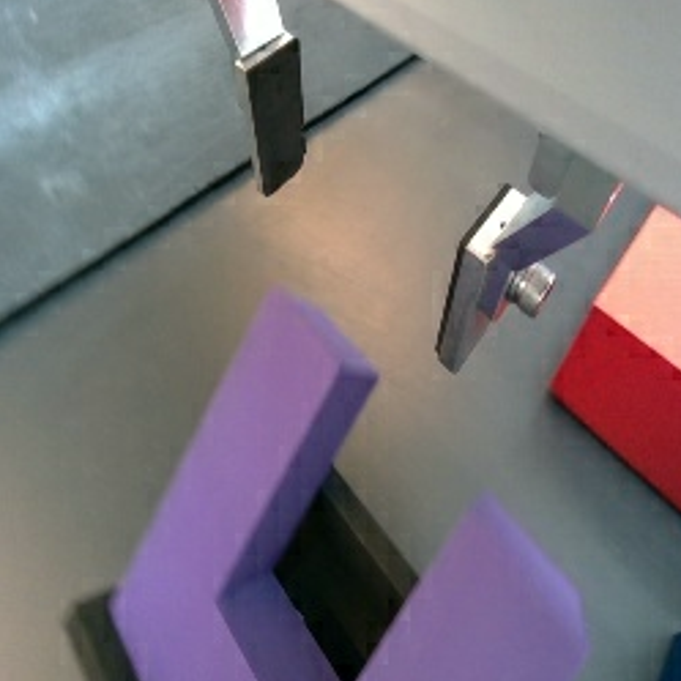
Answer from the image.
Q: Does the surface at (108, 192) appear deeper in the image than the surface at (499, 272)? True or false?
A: true
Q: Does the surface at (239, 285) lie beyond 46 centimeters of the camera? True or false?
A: false
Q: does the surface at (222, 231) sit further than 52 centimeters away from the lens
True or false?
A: false
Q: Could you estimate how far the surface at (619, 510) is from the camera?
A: approximately 19.6 centimeters
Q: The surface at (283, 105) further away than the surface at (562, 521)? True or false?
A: false
